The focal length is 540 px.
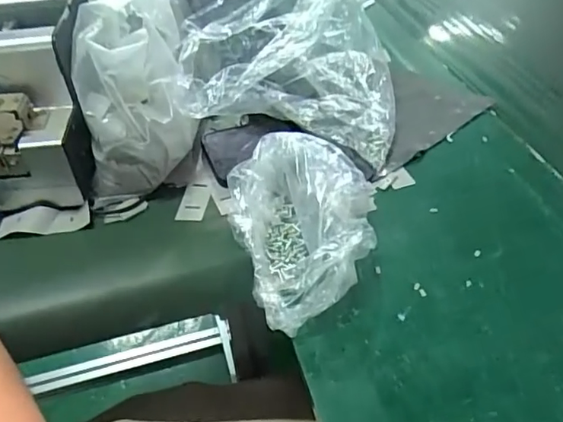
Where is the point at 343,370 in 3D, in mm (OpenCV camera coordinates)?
(42, 112, 382)

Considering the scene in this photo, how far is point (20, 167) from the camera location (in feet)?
1.49

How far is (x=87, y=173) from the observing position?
49.4 centimetres

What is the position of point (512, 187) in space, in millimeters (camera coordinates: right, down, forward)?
(204, -22, 498)

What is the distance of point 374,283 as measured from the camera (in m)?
0.44

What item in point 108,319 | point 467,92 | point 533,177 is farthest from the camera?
point 467,92

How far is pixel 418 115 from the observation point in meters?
0.57

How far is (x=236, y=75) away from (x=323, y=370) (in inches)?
10.57

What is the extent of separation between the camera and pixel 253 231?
44.6 centimetres

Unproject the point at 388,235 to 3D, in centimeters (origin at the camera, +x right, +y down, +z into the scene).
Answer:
(9.0, 2.1, 47.0)

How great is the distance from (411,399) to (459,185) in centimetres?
21.8

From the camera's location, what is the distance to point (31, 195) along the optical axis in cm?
47.8

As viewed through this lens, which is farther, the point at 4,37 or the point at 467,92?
the point at 467,92

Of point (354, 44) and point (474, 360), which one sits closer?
point (474, 360)

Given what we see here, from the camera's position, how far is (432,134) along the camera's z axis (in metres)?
0.56

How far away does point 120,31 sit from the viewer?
0.48 metres

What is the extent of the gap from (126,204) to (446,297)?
0.935 ft

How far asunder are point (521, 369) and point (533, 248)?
0.11 meters

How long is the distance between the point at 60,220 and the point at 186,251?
0.12 meters

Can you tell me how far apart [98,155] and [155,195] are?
0.207 ft

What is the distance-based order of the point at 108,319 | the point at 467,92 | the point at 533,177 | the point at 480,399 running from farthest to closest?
the point at 467,92, the point at 533,177, the point at 108,319, the point at 480,399

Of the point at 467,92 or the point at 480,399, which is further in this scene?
the point at 467,92

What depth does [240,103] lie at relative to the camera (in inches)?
19.64
